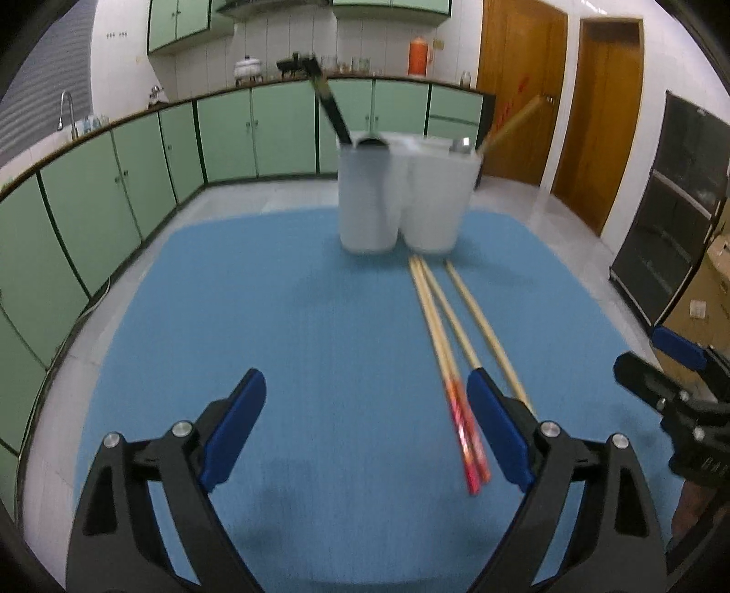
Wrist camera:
How far away from the viewer does pixel (488, 105) sit? Reply in plain English. 4.8 ft or so.
How much distance separates the camera from pixel (360, 86)? Reply in plain English. I'd estimate 4.7 ft.
What's the distance to pixel (300, 355) from the camera position? Reply in plain English. Looks like 0.7 ft.
